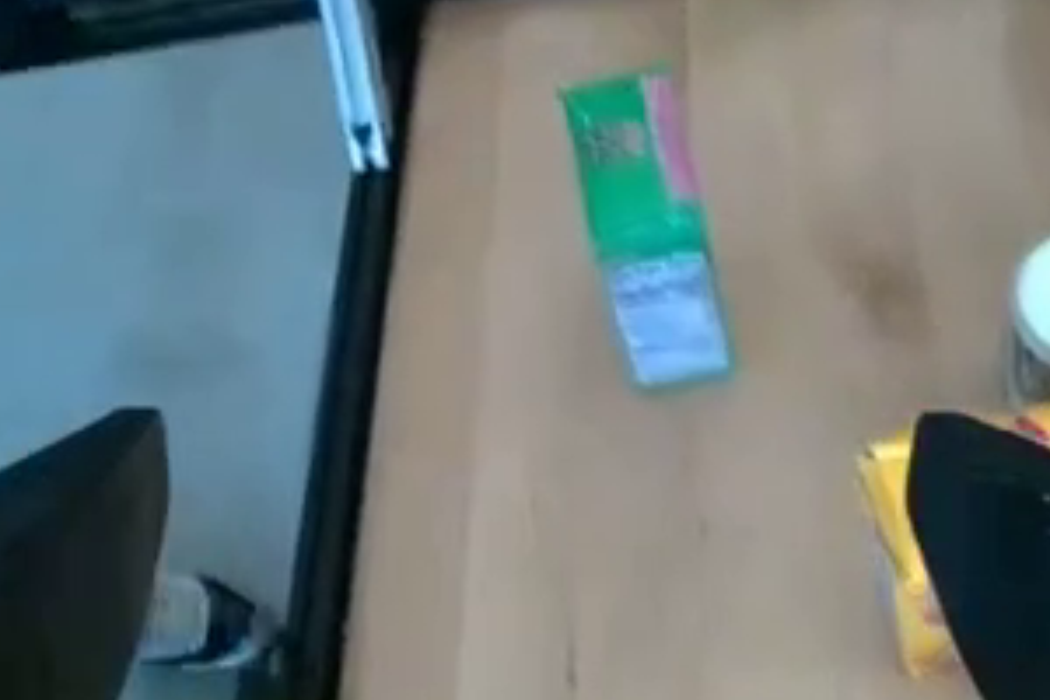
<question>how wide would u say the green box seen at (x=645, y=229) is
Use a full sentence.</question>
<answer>The physical width of the green box seen at (x=645, y=229) comes out to 3.9 cm.</answer>
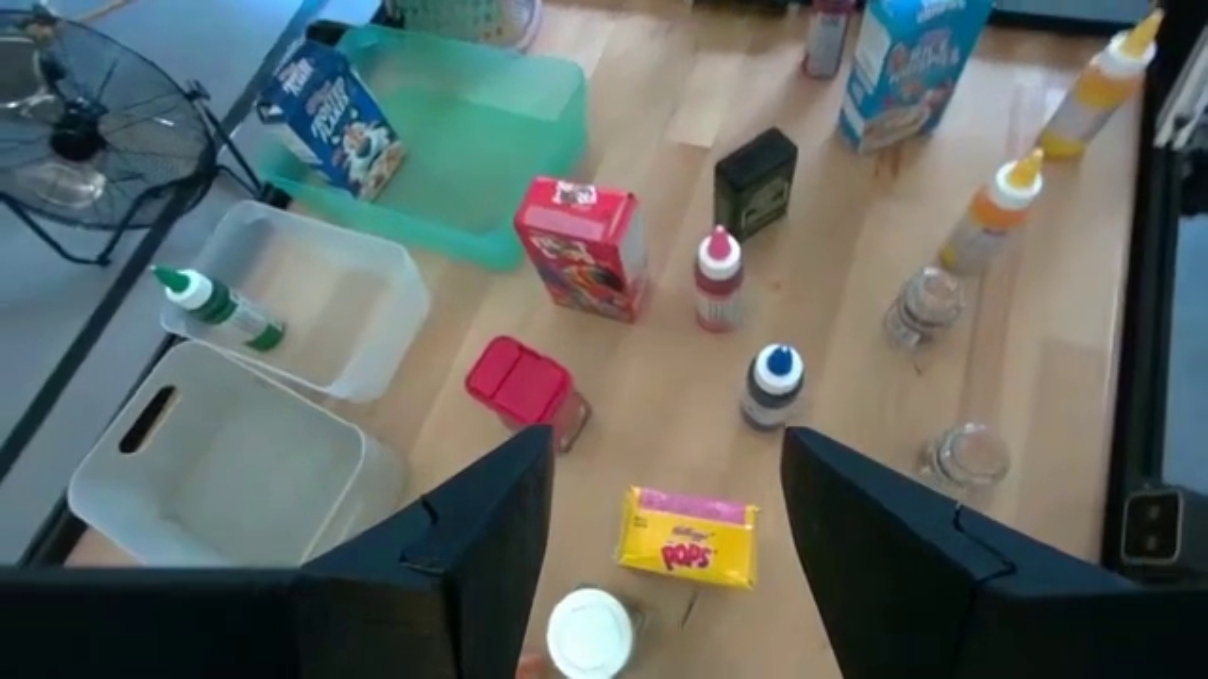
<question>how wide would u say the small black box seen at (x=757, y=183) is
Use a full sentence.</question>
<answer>The physical width of the small black box seen at (x=757, y=183) comes out to 7.3 cm.</answer>
